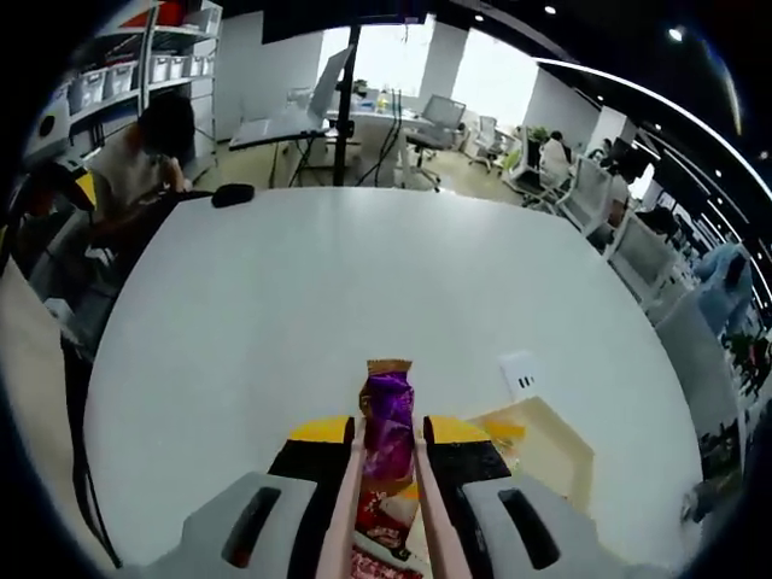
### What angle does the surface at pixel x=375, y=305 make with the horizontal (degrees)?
0°

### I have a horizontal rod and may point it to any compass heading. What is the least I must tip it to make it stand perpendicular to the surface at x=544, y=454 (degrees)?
80°

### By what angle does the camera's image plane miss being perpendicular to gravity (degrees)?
44°

